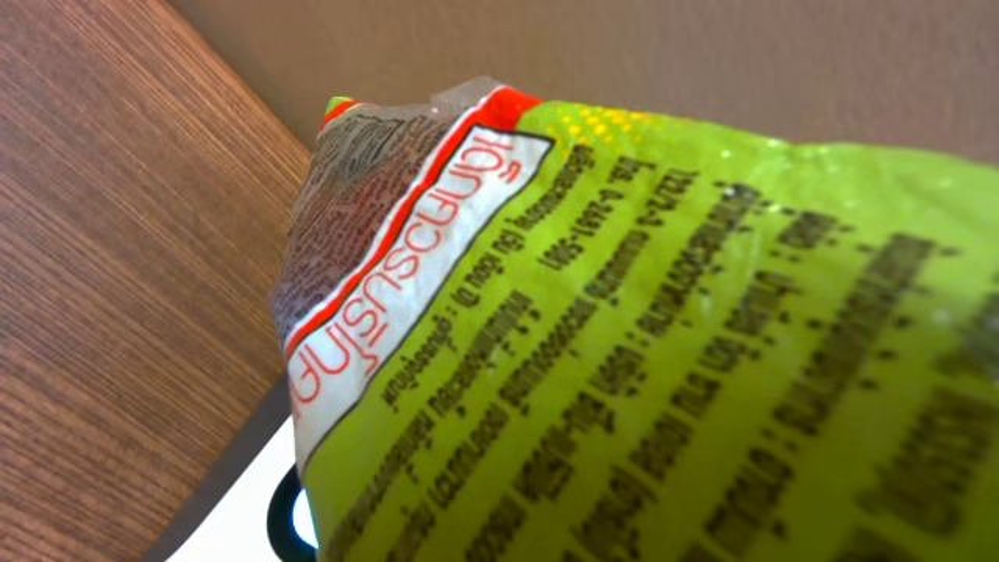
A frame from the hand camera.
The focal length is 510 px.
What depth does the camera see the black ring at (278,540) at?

Approx. 12.6 centimetres.

